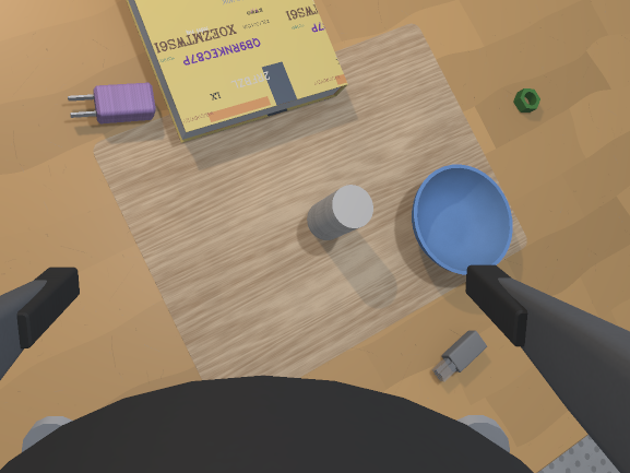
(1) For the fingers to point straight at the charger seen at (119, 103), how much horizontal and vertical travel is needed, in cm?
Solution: left 11.1 cm and up 3.6 cm
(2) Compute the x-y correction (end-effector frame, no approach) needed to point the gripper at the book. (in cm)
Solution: left 3.3 cm and up 8.0 cm
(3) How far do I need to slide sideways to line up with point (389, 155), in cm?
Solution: right 9.8 cm
